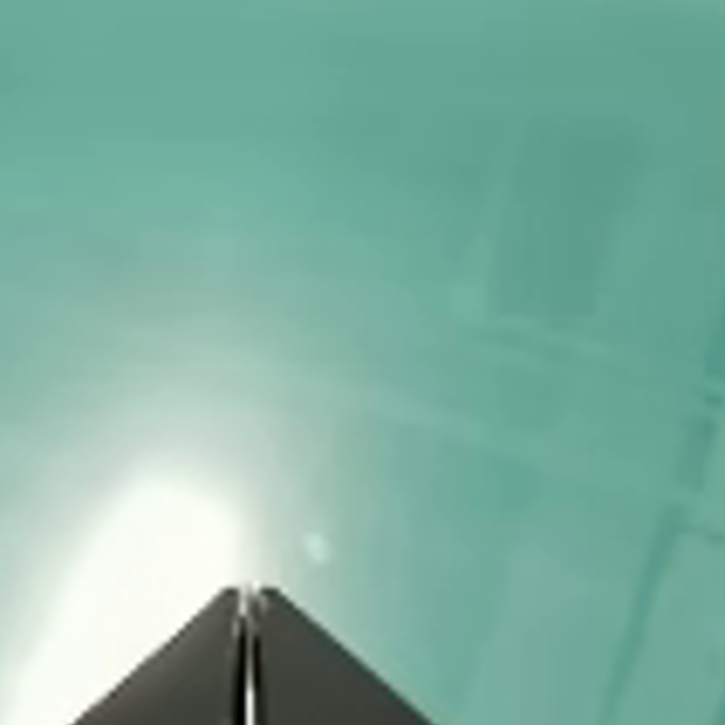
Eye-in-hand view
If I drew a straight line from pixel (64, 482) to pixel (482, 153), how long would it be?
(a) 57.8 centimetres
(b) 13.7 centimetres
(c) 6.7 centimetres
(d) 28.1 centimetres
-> b
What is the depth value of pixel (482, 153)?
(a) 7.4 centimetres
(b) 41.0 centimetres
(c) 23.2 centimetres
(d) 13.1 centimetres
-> b
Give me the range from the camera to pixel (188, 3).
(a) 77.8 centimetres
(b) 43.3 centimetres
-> b
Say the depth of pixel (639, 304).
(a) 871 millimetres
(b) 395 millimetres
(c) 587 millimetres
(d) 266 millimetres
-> b
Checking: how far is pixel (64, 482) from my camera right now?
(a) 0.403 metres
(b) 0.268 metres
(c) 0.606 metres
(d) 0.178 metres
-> a
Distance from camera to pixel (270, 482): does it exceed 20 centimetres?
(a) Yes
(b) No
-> a
